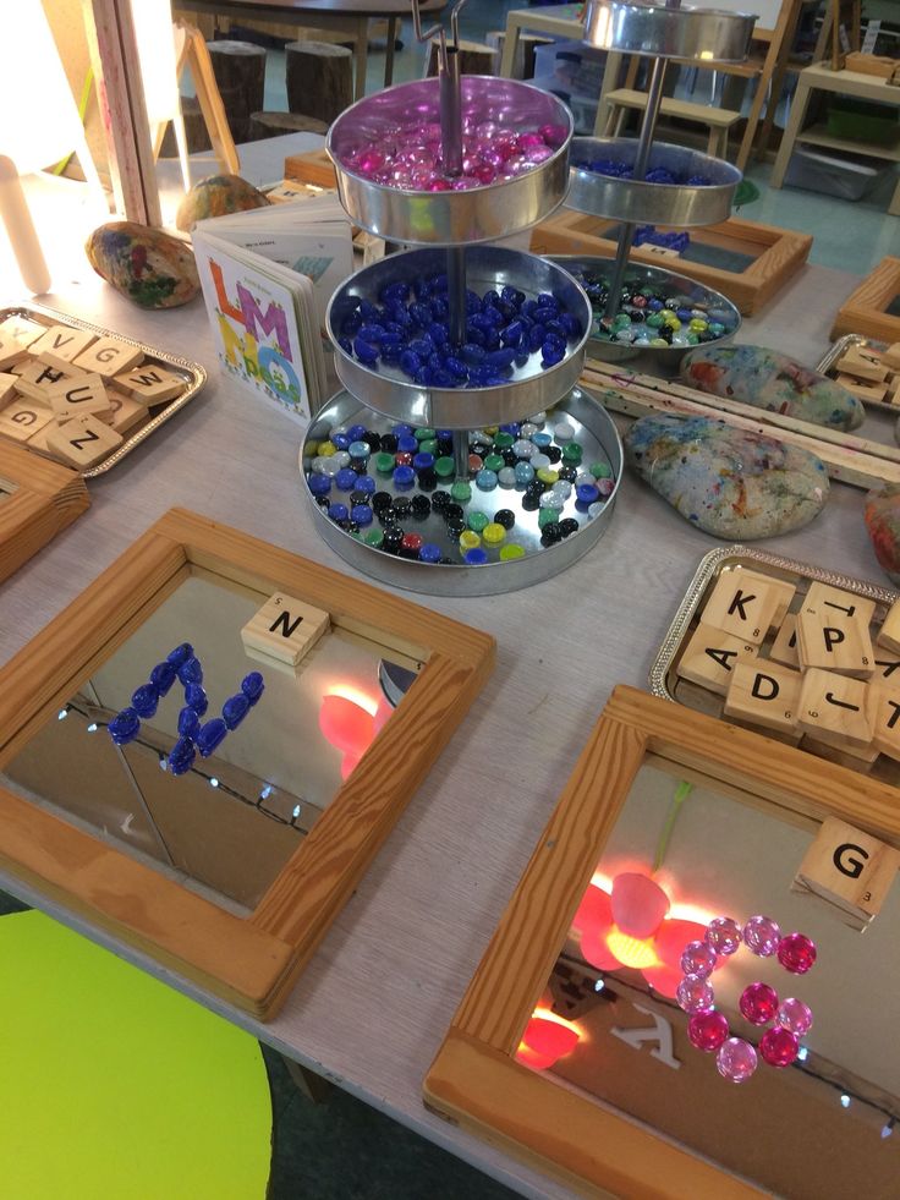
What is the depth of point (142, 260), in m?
1.061
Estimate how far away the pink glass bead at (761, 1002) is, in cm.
54.1
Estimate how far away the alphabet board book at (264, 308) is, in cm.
85.7
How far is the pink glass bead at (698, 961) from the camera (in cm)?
55.9
